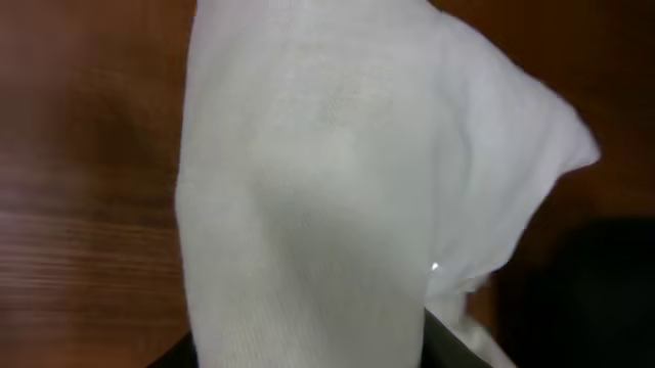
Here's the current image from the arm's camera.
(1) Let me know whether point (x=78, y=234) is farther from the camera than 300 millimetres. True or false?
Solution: False.
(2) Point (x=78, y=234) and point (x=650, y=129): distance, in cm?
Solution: Roughly 42.8 centimetres.
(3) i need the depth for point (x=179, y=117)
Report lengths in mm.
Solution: Roughly 160 millimetres.
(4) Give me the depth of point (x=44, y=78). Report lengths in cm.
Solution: Roughly 14.3 centimetres.
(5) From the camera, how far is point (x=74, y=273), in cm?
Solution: Roughly 13.5 centimetres.
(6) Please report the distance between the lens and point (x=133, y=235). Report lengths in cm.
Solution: Roughly 14.5 centimetres.
